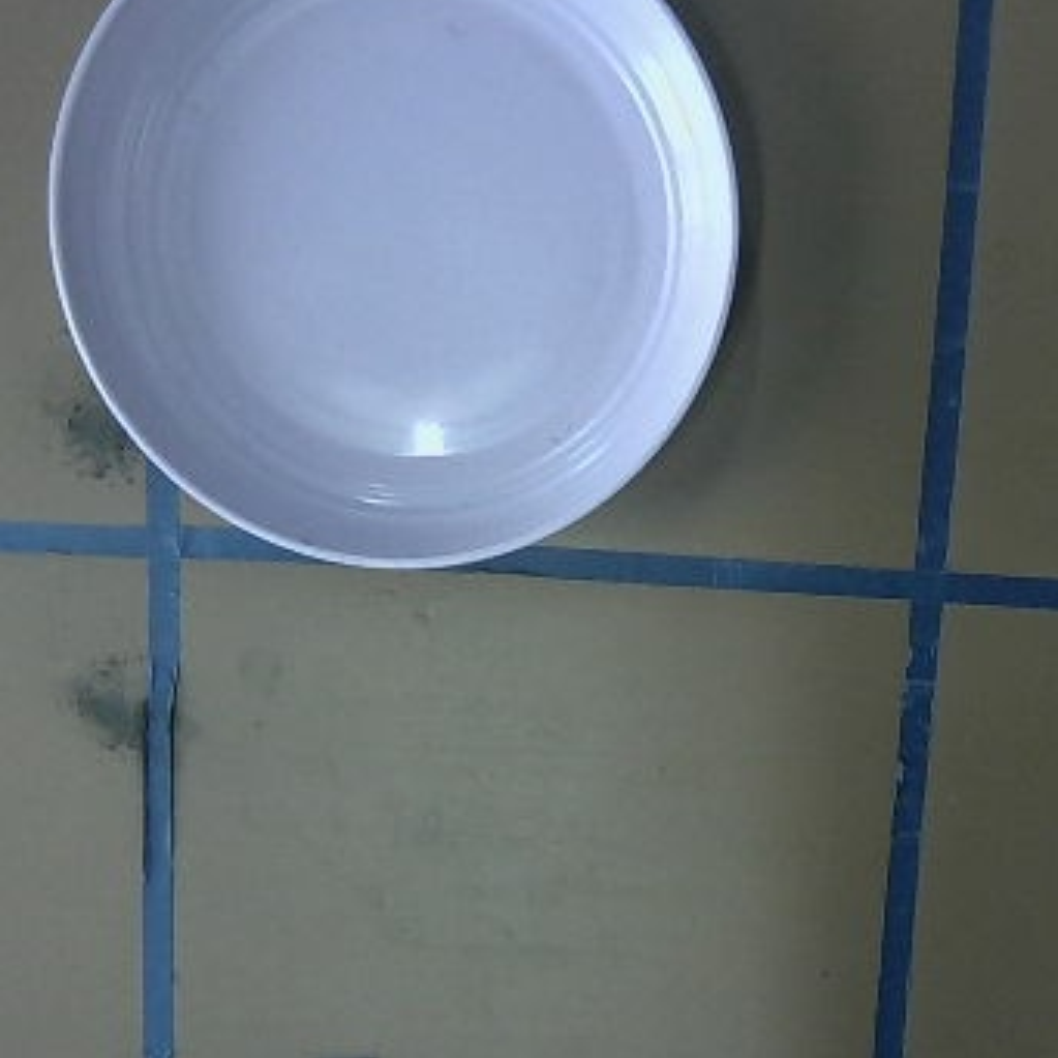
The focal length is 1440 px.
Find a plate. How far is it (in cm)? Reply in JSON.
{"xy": [398, 209], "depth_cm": 43.3}
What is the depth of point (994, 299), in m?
0.43
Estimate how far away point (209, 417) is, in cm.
43.4
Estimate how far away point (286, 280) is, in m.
0.44
